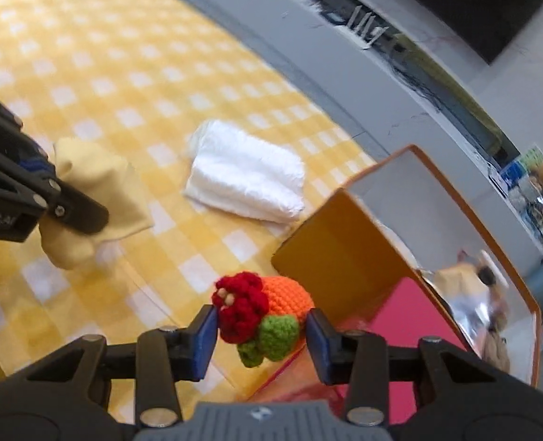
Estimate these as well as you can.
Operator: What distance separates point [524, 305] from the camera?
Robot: Roughly 37.3 centimeters
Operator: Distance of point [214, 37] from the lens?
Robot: Roughly 57.9 centimeters
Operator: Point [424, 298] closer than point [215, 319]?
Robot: Nope
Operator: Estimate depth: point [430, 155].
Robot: Roughly 153.1 centimeters
